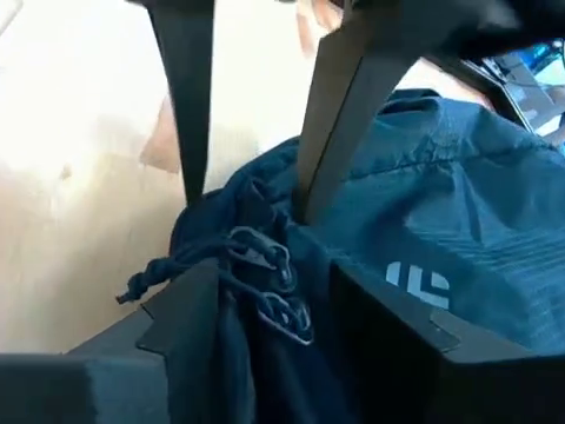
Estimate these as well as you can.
Distance from camera to the point at <206, 212>: does it exceed 0.33 metres? Return a boolean.
Answer:
False
Is it the point at <220, 78> or the point at <201, 35> that's closer to the camera?
Answer:
The point at <201, 35> is closest.
how far away is the point at <303, 141> from the camera in this shot
Answer:
The point at <303, 141> sits about 0.127 metres away.
the depth at the point at <154, 24>?
Answer:
Maybe 0.097 metres.
I want to know how far the point at <267, 358> is from the camera.
Answer:
About 0.111 metres.
Depth reading at the point at <197, 70>?
Answer:
Looks like 0.103 metres.
